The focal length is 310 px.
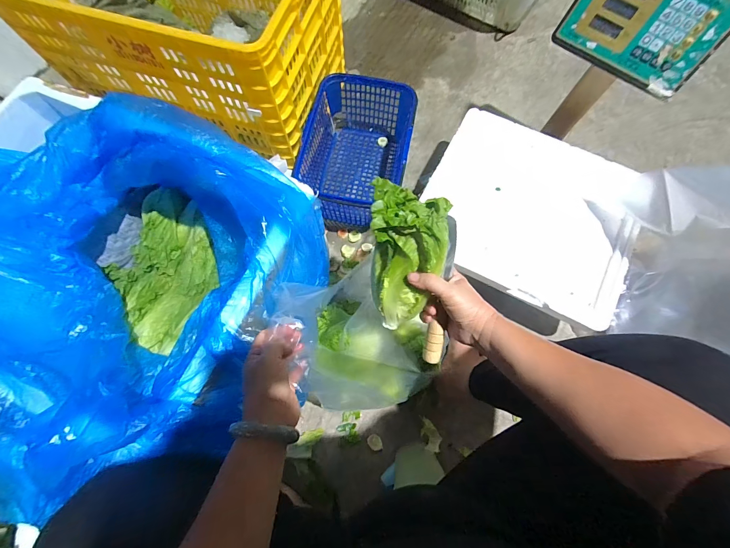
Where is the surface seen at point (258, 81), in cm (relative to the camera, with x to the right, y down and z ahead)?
(-19.3, -34.9, 56.8)

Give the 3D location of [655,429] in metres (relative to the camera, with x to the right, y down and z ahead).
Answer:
(0.239, 0.128, 0.257)

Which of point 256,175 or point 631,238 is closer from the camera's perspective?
point 256,175

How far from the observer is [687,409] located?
260 millimetres

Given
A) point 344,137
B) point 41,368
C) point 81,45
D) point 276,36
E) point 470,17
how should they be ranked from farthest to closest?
point 470,17 → point 344,137 → point 81,45 → point 276,36 → point 41,368

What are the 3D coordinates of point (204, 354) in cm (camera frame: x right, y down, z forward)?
(-21.6, 10.8, 42.0)

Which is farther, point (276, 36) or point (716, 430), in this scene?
point (276, 36)

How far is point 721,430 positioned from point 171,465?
0.56m

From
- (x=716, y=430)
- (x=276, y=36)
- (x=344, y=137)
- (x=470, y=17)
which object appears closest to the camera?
(x=716, y=430)

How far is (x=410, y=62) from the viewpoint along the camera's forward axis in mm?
954

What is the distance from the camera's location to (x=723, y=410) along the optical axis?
0.31m

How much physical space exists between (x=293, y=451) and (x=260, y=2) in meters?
1.13

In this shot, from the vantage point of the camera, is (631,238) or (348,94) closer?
(631,238)

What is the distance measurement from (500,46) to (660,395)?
1.14 metres

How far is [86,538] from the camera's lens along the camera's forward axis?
1.029 feet

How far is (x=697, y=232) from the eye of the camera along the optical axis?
1.852 ft

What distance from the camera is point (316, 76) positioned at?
0.76 m

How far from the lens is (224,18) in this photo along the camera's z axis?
87.3cm

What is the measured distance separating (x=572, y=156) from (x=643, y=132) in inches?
15.92

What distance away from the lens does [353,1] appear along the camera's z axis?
1.08m

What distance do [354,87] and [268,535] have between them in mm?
871

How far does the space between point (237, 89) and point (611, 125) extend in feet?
3.35

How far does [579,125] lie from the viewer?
887mm
